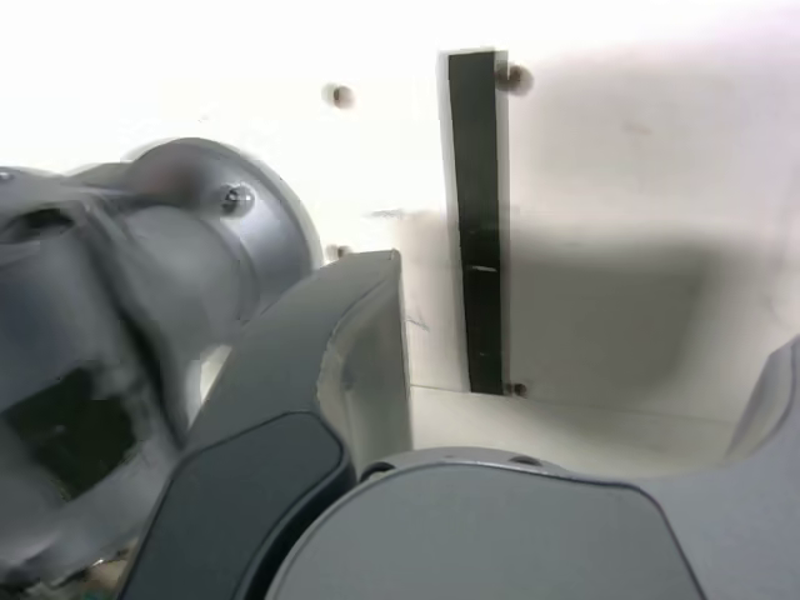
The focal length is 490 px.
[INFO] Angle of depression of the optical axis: 53 degrees
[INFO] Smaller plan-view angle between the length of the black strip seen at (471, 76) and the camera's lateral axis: 83 degrees
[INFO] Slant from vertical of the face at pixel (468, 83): 90 degrees
